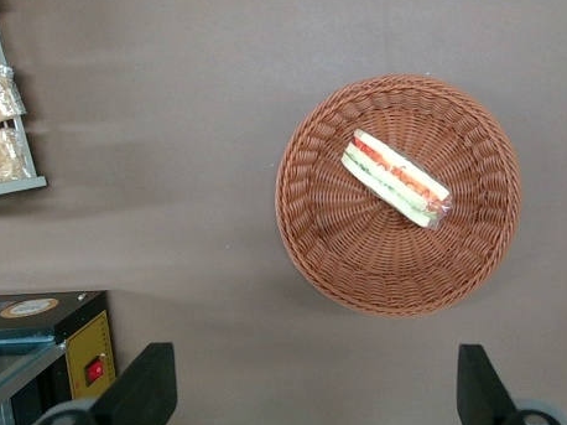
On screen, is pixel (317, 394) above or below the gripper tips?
below

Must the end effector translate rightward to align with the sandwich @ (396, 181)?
yes

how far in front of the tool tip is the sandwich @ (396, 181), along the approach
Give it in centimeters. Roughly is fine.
37 cm

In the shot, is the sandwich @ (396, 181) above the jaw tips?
yes

